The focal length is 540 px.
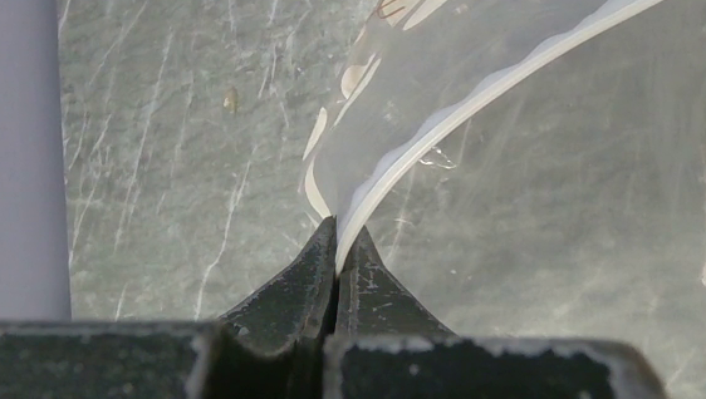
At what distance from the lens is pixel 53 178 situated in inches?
19.70

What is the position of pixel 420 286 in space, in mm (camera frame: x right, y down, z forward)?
(46, 58, 370)

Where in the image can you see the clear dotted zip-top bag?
[592, 138]

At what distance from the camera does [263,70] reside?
1.341 ft

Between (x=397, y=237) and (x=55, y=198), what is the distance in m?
0.329

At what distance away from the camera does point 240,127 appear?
1.376ft

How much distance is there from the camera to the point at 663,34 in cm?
30.2

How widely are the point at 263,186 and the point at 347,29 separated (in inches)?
5.22

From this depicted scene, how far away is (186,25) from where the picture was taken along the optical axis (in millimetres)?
436

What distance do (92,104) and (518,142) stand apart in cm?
36.6

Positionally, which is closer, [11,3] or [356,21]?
[356,21]

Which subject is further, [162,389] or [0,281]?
[0,281]

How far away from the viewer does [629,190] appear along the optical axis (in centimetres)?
31.5

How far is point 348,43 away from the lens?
380mm

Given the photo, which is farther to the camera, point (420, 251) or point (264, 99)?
point (264, 99)

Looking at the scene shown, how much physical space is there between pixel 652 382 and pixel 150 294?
47.5 centimetres

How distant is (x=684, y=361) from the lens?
31.0 cm

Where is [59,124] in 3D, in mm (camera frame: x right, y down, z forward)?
(-269, -69, 499)
